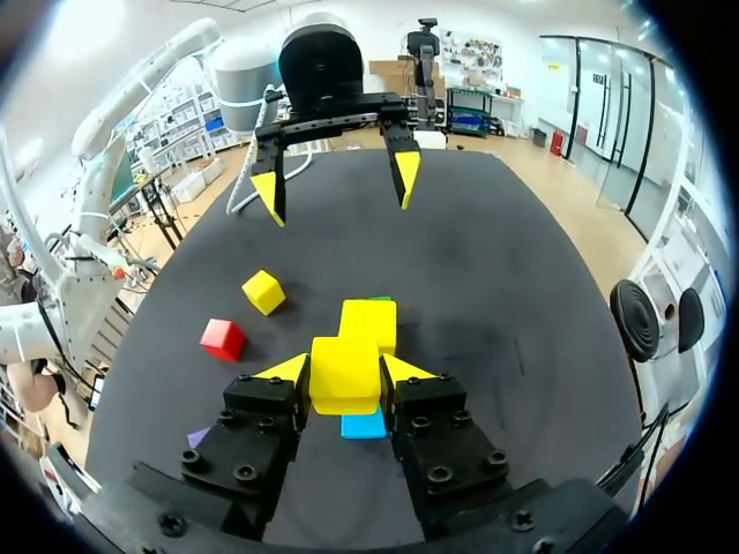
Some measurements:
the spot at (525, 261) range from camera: 10.2 in.
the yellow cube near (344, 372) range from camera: 3.6 in.
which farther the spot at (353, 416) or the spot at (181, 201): The spot at (181, 201).
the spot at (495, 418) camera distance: 5.8 in.
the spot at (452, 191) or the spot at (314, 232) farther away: The spot at (452, 191).
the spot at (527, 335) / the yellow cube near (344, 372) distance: 8.1 in.
